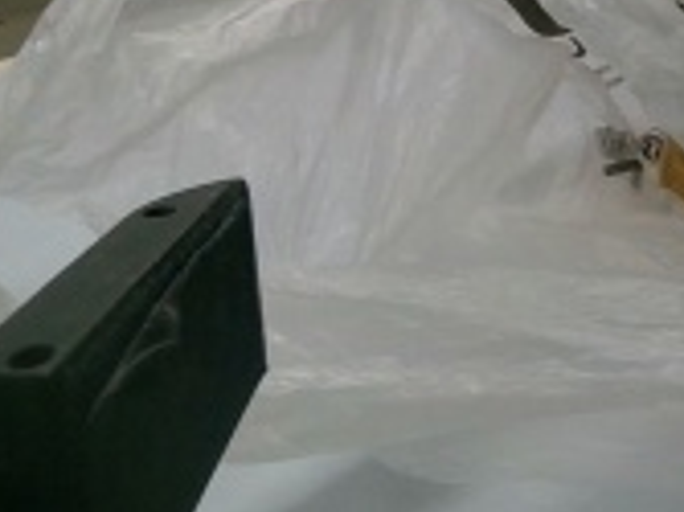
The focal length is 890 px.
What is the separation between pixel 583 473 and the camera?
22.4 centimetres

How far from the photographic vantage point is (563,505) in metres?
0.219

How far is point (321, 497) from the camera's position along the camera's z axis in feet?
0.764

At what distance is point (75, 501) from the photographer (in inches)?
2.83
